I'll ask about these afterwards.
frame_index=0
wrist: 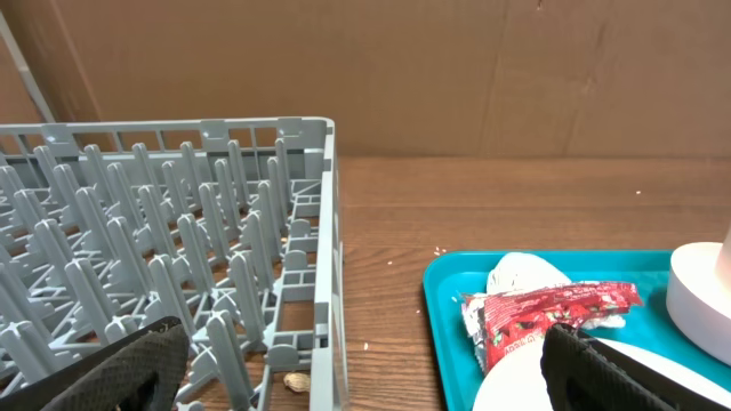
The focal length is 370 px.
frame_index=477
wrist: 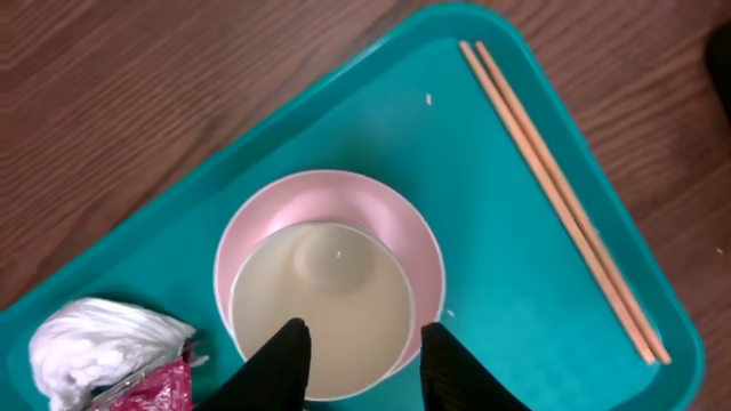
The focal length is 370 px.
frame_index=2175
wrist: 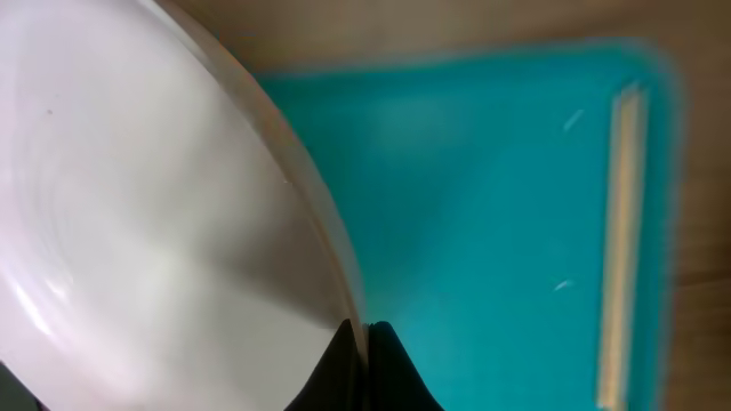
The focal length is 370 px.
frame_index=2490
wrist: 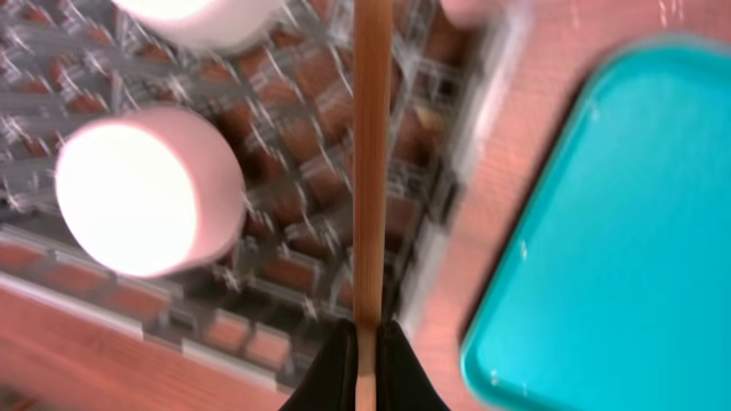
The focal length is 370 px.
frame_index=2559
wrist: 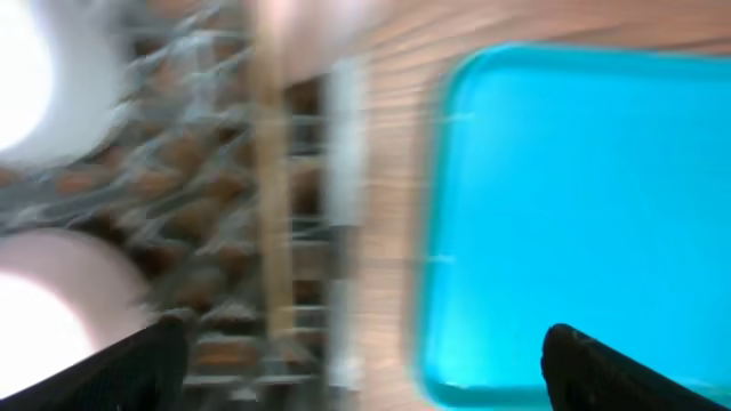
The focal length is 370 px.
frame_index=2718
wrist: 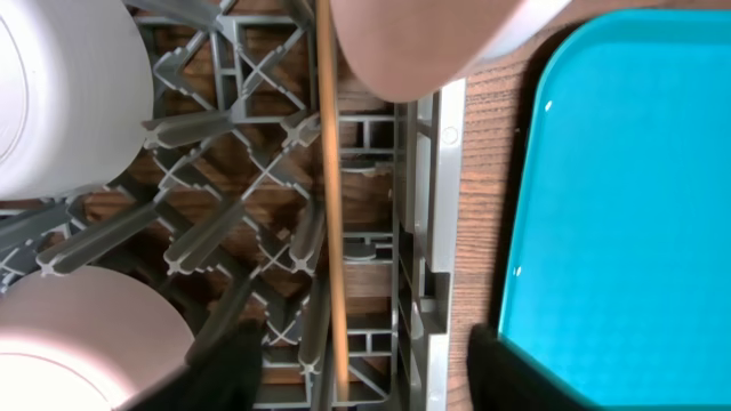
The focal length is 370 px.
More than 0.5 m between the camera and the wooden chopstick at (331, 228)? No
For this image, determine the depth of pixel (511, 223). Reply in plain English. It's 0.254 m away.
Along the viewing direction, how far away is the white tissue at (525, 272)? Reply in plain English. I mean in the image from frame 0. The camera is 0.313 m from the white tissue at (525, 272).
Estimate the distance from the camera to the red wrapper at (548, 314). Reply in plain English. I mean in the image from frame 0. That's 0.275 m.
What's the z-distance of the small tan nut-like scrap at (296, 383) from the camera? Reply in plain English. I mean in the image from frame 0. Looks like 0.249 m.
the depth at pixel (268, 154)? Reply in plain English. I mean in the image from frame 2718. Close to 0.221 m.
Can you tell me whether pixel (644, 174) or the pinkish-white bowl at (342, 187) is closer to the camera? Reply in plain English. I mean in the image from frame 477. The pinkish-white bowl at (342, 187) is closer.
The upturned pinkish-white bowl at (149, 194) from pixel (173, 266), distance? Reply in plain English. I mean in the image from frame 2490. They're about 0.050 m apart.
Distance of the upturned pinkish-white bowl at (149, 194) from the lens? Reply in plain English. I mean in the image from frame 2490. Close to 0.217 m.
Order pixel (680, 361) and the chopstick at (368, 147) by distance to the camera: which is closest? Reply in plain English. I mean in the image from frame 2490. The nearer one is the chopstick at (368, 147).
